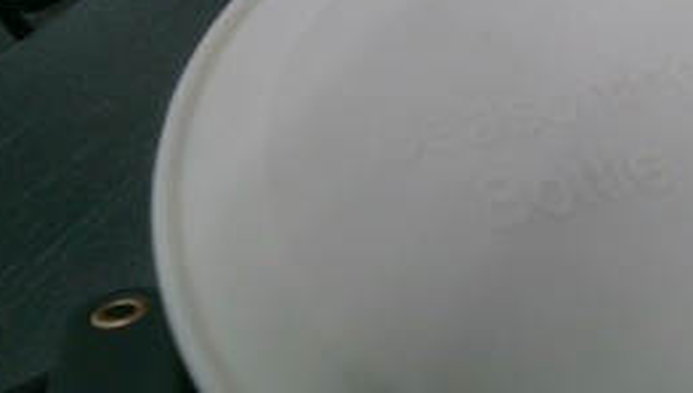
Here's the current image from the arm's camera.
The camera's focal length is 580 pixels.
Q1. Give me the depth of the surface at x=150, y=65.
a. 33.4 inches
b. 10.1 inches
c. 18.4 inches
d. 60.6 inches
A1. c

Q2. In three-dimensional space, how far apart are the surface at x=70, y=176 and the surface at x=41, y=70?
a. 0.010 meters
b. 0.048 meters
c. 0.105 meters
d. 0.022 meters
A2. c

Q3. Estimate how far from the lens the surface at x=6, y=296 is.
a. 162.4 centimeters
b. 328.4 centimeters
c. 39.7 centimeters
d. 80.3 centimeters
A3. c

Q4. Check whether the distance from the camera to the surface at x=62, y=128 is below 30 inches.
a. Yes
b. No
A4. a

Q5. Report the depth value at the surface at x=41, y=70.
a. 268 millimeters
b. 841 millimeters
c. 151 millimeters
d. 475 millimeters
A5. d

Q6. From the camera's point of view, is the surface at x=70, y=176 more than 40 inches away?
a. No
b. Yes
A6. a

